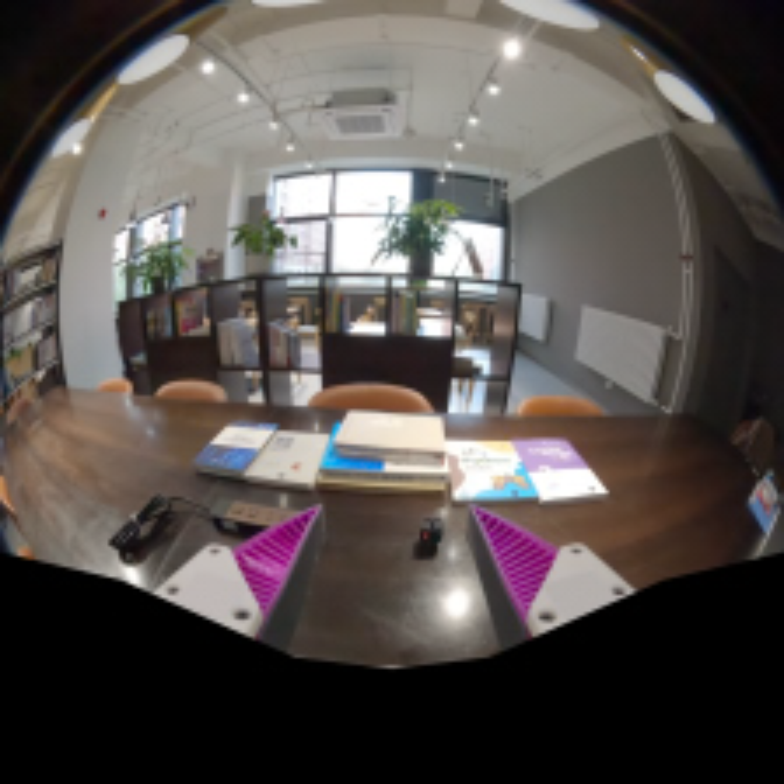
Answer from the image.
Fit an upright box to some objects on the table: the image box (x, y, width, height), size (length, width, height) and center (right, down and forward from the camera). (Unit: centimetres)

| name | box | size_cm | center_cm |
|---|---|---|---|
| small black object | [420, 518, 21, 38] | [2.9, 2.8, 5.1] | [6.4, 24.6, 47.9] |

